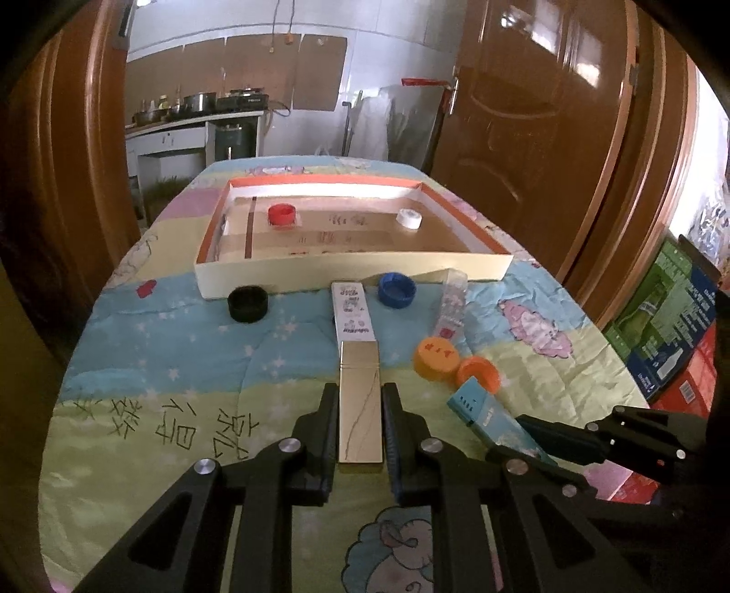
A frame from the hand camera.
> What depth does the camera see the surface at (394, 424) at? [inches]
3.6in
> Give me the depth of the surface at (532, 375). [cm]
18.7cm
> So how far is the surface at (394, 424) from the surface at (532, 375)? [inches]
6.1in
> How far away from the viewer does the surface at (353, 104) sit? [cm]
167.7cm
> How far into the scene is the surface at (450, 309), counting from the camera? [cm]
20.1cm
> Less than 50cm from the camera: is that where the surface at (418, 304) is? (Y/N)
Y
